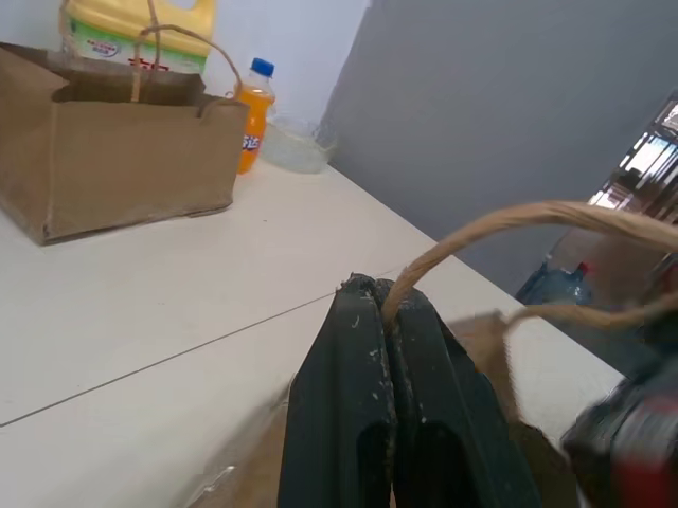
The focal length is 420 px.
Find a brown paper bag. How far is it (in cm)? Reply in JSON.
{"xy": [76, 124], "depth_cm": 31.1}
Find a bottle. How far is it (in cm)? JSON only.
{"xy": [257, 94], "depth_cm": 55.4}
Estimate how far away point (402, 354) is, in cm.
6.7
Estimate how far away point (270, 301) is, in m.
0.403
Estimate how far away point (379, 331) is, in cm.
7.1
